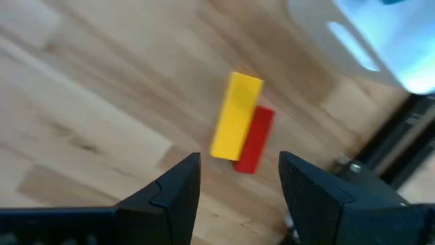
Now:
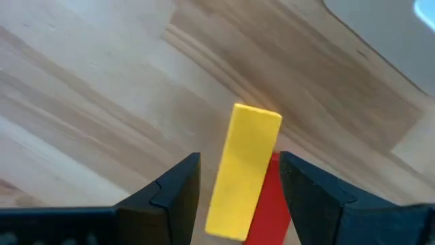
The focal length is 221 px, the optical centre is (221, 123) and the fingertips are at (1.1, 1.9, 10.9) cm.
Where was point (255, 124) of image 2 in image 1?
[245, 85]
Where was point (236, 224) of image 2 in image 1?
[232, 148]
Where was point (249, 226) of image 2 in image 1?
[241, 151]
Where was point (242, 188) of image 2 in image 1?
[236, 125]
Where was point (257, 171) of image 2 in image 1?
[245, 114]
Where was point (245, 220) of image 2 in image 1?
[237, 146]
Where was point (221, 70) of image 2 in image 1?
[226, 50]
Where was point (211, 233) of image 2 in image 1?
[215, 156]
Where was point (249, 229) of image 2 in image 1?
[241, 153]
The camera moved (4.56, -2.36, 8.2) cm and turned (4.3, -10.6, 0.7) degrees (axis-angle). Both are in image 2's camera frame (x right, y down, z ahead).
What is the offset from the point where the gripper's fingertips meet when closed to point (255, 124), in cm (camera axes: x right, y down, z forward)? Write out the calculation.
Match in image 1: (245, 85)
Lens distortion: small
With the camera's turn undone = (245, 85) rotated by (-4.3, 10.6, -0.7) degrees = (287, 100)
Shift in x = 287 − 255 = 32 px
Pixels from centre = 287 − 221 = 66 px
Depth = (focal length × move right − pixels from centre × move ahead) / shift = (221 × 4.56 − 66 × 8.2) / 32 = (1007.76 − 541.2) / 32 = 466.56 / 32 = 14.6 cm
Right of the camera = (x − centre x) × depth / focal length = (255 − 221) × 14.6 / 221 = 2.2 cm
Down from the camera = (y − centre y) × depth / focal length = (124 − 123) × 14.6 / 221 = 0.1 cm
Offset = (right, down, depth) − fingertips = (2.2, 0.1, 14.6) − (1.1, 1.9, 10.9) = (1.1, -1.8, 3.7) cm
Would closing now pinch that exact spot? no
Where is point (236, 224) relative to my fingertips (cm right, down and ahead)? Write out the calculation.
Match in image 1: (232, 148)
Lens distortion: small
With the camera's turn undone = (232, 148) rotated by (-4.3, 10.6, -0.7) degrees = (275, 166)
Shift in y = 166 − 224 = -58 px
Pixels from centre = 166 − 123 = 43 px
Depth = (focal length × move down − pixels from centre × move ahead) / shift = (221 × (-2.36) − 43 × 8.2) / (-58) = (-521.56 − 352.6) / (-58) = -874.16 / (-58) = 15.1 cm
Right of the camera = (x − centre x) × depth / focal length = (236 − 221) × 15.1 / 221 = 1.0 cm
Down from the camera = (y − centre y) × depth / focal length = (224 − 123) × 15.1 / 221 = 6.9 cm
Offset = (right, down, depth) − fingertips = (1.0, 6.9, 15.1) − (1.1, 1.9, 10.9) = (-0.1, 5.0, 4.2) cm
Would closing now pinch that exact spot? no
